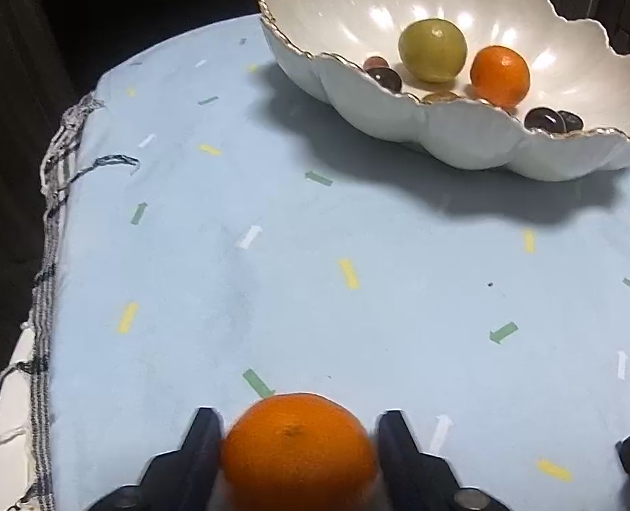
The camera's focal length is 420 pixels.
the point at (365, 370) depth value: 147mm.
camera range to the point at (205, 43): 337mm.
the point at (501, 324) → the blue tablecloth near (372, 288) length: 56mm.
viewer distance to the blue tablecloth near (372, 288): 169mm.
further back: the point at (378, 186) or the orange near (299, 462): The point at (378, 186).
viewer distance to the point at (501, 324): 158mm.
